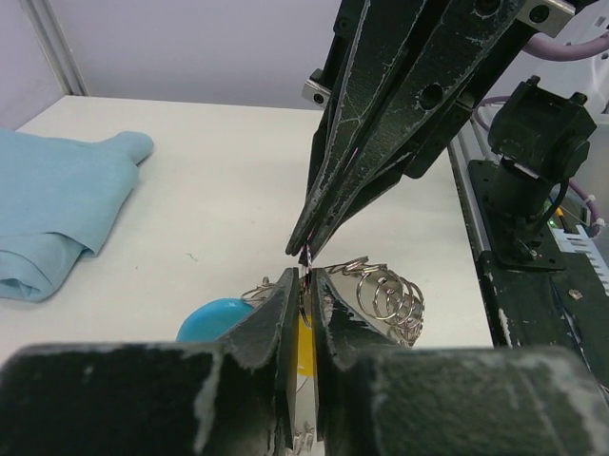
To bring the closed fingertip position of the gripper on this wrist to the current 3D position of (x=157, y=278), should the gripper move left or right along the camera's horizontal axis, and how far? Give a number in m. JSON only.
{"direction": "left", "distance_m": 0.156}

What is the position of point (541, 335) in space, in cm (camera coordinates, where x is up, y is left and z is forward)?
(-9.9, -21.0, 33.4)

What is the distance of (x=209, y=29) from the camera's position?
643 mm

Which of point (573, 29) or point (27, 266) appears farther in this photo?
point (573, 29)

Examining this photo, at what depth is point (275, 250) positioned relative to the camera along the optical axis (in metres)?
0.41

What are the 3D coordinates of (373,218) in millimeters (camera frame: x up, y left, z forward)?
(11, -77, 454)

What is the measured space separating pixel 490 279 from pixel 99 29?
75.6 centimetres

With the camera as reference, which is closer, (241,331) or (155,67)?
(241,331)

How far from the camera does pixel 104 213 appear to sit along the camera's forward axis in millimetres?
414

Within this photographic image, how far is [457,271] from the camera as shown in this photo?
1.290 ft

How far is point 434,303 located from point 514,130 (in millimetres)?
190

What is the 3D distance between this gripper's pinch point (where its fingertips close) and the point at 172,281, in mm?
274

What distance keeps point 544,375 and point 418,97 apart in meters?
0.12

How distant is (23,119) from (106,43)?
0.20 meters

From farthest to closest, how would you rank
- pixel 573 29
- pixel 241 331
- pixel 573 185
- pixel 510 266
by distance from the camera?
pixel 573 29
pixel 573 185
pixel 510 266
pixel 241 331

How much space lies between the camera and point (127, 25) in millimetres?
653

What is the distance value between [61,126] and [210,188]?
13.13 inches

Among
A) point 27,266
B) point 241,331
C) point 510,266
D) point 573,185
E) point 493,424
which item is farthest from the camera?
point 573,185

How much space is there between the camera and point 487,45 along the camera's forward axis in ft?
0.39

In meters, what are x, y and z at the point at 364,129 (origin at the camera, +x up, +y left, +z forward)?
(0.037, -0.020, 0.139)

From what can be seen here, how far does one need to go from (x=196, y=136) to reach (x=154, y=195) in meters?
0.15

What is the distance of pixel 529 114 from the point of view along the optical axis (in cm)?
35.7

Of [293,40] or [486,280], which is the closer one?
[486,280]

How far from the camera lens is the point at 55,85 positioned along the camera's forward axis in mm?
709

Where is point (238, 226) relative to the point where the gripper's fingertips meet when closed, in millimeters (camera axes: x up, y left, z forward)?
(20, 83, 293)

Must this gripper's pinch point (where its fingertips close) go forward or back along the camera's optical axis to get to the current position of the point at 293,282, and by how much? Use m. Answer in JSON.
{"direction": "back", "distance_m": 0.025}

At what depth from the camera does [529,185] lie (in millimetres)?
401
